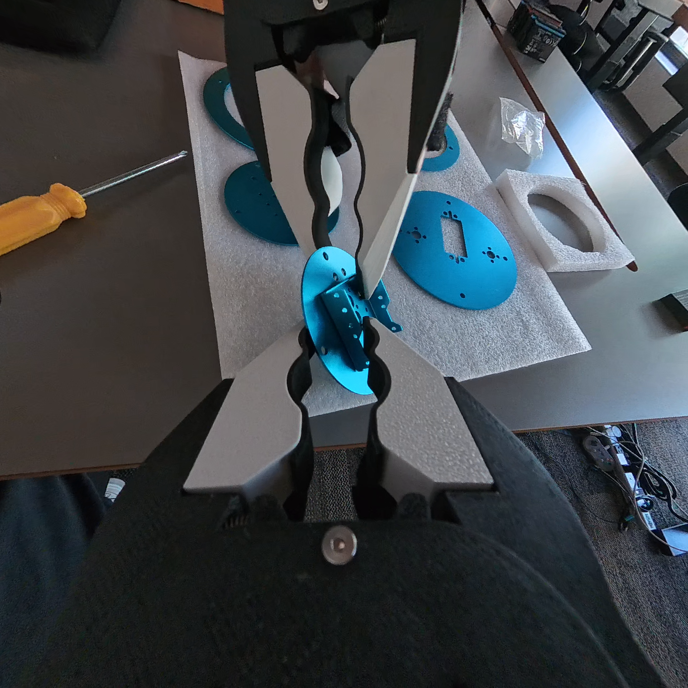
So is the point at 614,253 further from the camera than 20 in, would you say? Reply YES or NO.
NO

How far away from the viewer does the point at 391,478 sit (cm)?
7.1 cm

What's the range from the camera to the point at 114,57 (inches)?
8.8 in

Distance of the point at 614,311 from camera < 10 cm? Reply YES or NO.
NO

